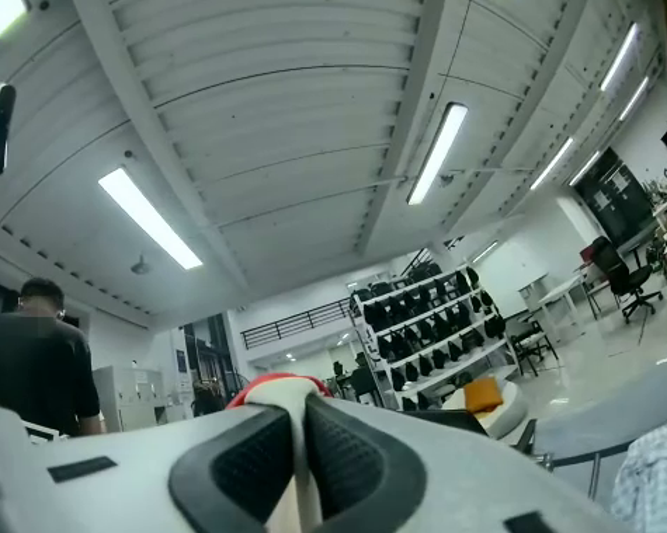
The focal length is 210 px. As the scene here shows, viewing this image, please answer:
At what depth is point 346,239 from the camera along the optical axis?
131.63 inches

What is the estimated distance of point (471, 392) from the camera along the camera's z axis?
6.703ft

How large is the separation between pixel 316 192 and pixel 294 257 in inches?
47.98

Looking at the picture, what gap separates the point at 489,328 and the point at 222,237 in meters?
3.769

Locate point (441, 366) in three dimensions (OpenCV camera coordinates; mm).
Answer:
(1393, 1220, 2380)

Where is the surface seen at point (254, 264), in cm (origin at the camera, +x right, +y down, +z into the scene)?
(-113.2, -4.5, 291.9)

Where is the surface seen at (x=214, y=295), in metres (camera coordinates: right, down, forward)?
(-1.965, 0.451, 3.117)

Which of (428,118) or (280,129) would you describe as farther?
(428,118)

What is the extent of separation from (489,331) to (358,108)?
3.213m

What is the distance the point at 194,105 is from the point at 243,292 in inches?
106.29

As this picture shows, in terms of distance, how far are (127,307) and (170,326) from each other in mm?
791

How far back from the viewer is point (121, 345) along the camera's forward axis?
6.514 ft

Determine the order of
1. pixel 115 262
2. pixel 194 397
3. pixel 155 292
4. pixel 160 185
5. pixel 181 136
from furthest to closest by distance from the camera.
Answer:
pixel 194 397
pixel 155 292
pixel 115 262
pixel 160 185
pixel 181 136

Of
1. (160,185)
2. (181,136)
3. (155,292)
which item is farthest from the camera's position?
(155,292)

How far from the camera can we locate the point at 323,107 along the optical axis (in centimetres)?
149.1

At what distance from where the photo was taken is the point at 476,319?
2.803m

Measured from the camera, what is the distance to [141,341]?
243.6 centimetres

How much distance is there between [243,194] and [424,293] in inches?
102.06

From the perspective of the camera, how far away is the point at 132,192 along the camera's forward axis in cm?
97.3

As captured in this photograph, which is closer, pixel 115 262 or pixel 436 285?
pixel 115 262

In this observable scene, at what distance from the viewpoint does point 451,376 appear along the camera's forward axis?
9.010 feet

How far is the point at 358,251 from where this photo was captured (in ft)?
12.056

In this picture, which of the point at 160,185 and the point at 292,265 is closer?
the point at 160,185
